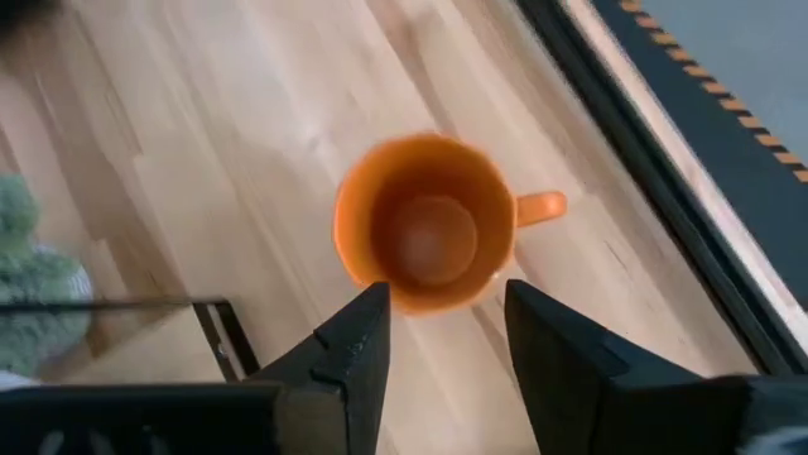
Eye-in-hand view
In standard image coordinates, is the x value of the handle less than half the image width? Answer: no
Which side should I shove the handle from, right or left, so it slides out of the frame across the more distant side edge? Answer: right
